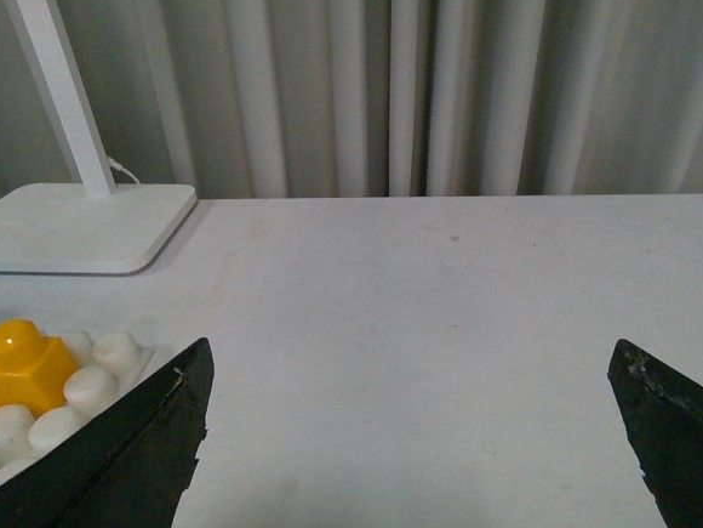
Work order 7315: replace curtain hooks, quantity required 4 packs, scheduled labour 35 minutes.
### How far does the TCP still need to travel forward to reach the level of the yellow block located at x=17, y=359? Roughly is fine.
4 inches.

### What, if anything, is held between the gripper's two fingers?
Nothing is held between the gripper's two fingers.

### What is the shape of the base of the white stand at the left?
The base is a flat, roughly rectangular plate with rounded corners.

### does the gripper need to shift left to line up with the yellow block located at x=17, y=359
Yes.

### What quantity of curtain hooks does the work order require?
The work order requires 4 packs of curtain hooks.

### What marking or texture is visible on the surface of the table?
The table surface is mostly plain, with a few small dark specks and faint smudges.

